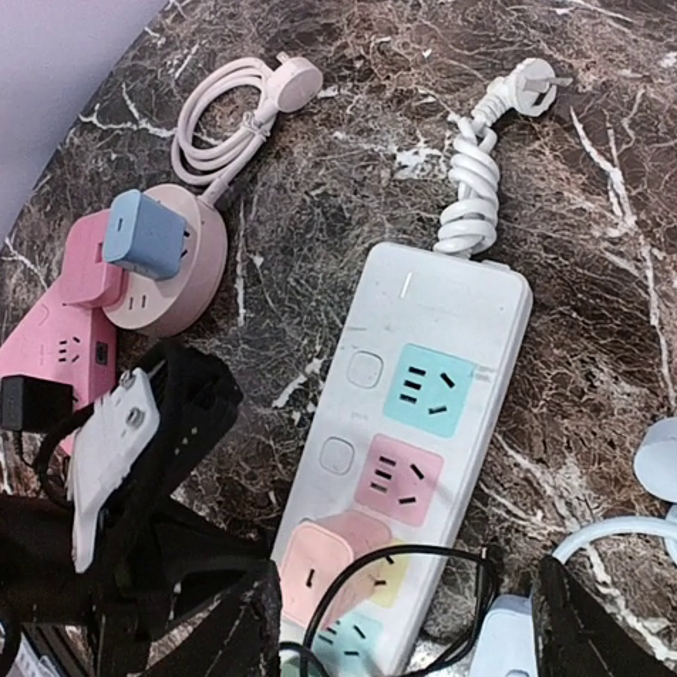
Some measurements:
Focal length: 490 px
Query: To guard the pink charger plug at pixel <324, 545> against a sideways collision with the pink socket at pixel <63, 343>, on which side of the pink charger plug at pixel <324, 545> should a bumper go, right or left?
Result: left
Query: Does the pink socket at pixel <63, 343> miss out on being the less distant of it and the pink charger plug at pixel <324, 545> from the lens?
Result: yes
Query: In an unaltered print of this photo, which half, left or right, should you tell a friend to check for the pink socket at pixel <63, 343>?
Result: left
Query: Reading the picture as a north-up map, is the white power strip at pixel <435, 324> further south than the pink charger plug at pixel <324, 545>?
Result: no
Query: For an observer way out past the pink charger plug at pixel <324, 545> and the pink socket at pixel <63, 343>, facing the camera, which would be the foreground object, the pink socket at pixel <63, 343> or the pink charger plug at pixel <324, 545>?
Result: the pink socket
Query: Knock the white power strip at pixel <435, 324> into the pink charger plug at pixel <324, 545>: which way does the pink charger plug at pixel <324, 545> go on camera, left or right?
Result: left
